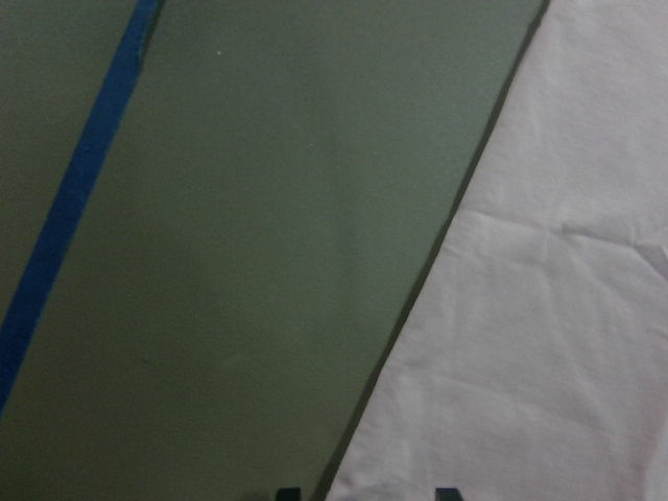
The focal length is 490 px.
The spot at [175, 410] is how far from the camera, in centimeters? roughly 16.0cm
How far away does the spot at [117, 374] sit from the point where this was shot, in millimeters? roughly 159mm
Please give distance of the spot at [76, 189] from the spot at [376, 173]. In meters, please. roughly 0.102m
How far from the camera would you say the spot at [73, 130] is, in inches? roughly 6.4in
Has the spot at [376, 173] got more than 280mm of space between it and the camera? nope
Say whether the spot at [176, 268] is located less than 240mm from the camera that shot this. yep
